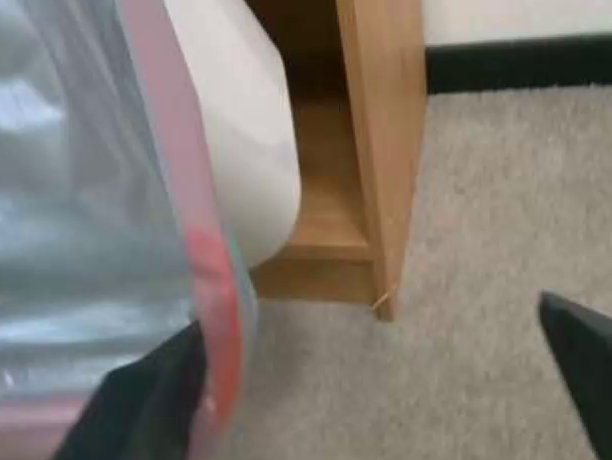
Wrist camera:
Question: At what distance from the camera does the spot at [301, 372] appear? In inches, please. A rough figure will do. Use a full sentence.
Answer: The camera is separated from the spot at [301, 372] by 18 in.

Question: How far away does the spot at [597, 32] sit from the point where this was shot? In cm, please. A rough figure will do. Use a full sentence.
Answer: In this image, the depth of the spot at [597, 32] is roughly 61 cm.

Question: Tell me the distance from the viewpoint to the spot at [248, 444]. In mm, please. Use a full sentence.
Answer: Looking through the camera, the spot at [248, 444] is about 432 mm away.

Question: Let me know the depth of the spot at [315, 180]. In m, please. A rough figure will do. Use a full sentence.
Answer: In this image, the depth of the spot at [315, 180] is roughly 0.53 m.

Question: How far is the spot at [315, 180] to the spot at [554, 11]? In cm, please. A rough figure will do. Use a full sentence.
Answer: From the spot at [315, 180] to the spot at [554, 11] it is 36 cm.

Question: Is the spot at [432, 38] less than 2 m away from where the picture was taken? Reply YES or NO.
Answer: YES.

